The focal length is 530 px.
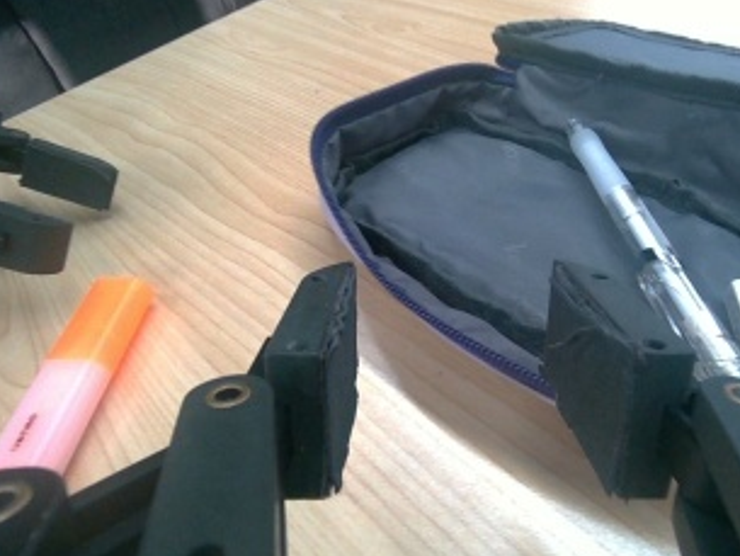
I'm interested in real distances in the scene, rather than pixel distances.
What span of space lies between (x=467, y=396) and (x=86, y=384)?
132mm

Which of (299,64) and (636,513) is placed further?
(299,64)

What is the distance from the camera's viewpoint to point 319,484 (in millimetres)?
78

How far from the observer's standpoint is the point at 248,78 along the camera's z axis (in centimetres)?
36.3

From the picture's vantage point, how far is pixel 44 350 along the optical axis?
224 mm

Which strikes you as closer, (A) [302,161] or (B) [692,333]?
(B) [692,333]

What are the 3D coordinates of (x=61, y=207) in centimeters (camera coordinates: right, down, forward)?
(-16.6, -3.8, 29.6)

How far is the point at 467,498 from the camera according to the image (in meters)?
0.149

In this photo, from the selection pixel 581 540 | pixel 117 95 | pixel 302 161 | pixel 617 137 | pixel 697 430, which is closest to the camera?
pixel 697 430

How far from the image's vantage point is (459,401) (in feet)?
0.558

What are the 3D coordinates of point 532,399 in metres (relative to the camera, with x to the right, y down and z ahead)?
(0.052, 0.039, 0.166)

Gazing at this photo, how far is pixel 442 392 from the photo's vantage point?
17.4cm

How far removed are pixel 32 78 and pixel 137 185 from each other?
907mm

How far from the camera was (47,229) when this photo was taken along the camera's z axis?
20.3cm

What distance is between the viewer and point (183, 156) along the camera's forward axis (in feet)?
1.014

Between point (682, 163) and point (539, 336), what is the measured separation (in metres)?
0.106

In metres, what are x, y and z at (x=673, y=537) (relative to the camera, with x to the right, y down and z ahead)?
(0.079, 0.068, 0.131)

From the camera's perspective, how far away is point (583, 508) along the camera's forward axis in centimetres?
14.1

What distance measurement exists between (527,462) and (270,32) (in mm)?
377

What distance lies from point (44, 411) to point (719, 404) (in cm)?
19.5

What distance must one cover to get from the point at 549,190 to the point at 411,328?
0.281ft

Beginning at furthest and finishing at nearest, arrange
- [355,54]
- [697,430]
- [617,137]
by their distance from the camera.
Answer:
[355,54] > [617,137] > [697,430]

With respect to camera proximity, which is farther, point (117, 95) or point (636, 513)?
point (117, 95)
